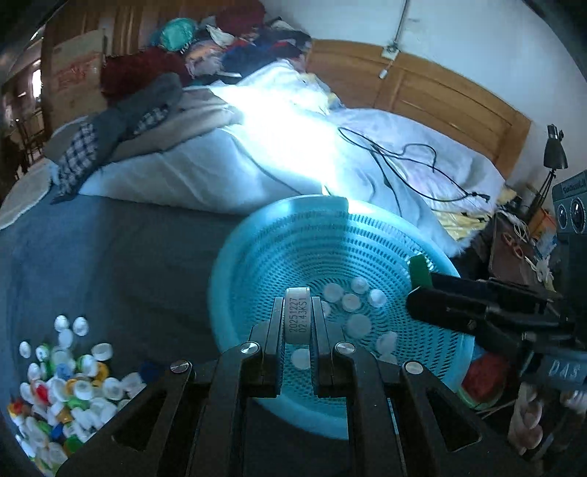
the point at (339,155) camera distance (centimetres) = 53.9
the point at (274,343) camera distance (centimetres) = 8.5
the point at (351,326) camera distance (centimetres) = 33.9
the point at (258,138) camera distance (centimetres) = 57.8
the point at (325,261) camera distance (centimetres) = 40.2
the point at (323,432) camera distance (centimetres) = 14.5
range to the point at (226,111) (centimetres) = 70.1
